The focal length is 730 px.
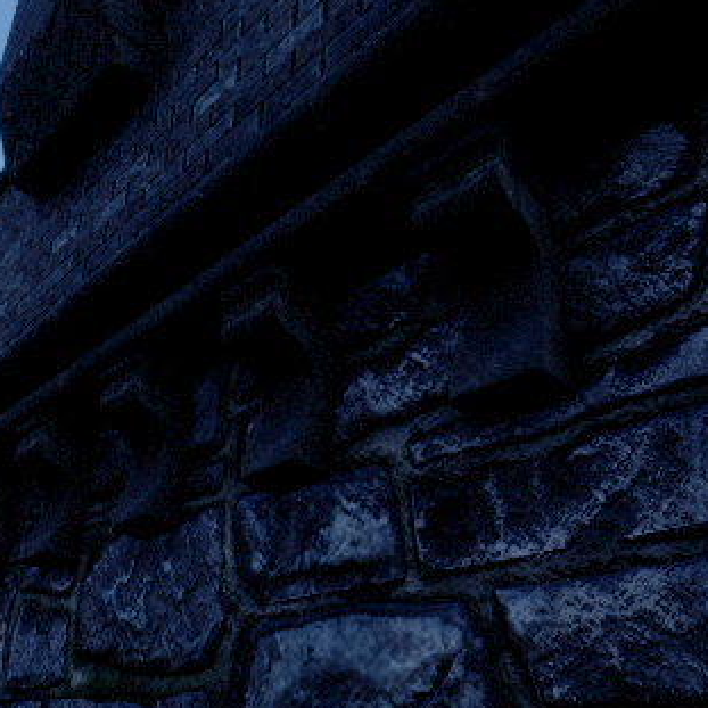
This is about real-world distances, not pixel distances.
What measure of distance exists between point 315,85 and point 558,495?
1.89 metres

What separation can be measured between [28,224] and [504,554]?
4.49 metres

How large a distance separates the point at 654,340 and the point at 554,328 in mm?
275

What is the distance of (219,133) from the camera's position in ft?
11.7

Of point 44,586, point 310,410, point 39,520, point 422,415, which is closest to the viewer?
point 422,415

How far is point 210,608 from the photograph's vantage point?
118 inches

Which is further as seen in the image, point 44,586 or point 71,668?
point 44,586

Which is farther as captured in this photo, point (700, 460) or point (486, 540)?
point (486, 540)

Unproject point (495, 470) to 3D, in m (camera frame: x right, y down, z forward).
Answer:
(0.44, 0.39, 2.36)

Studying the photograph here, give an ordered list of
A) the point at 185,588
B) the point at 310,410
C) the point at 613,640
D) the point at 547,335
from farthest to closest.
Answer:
the point at 185,588 → the point at 310,410 → the point at 547,335 → the point at 613,640

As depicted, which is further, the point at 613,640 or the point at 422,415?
the point at 422,415

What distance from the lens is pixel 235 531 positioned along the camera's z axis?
3101 mm

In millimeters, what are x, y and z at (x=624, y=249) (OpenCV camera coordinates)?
(811, -293, 2405)

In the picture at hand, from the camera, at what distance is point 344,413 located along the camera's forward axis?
9.66ft

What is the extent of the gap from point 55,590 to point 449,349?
111 inches

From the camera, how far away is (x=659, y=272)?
229 centimetres

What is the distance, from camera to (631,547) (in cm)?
197

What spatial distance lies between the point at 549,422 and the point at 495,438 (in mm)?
188

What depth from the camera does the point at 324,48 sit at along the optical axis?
316 centimetres

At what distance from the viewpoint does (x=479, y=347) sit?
94.4 inches

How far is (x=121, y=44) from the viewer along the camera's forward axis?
4.35m

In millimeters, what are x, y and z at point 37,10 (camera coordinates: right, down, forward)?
(-2107, -2217, 5009)

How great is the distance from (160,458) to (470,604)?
6.16ft
